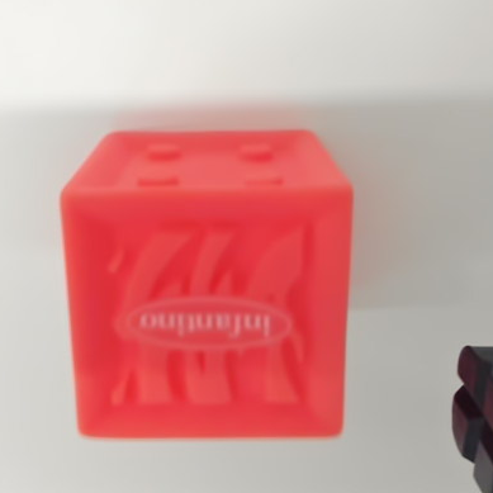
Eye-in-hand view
Planning a pinch grasp: is the red cube narrower than the 10 cm finger gap? Answer: yes
How much distance separates the camera from the red cube in cm? No need to be exact. Use a full sentence. Answer: The distance between the camera and the red cube comes out to 12 cm.
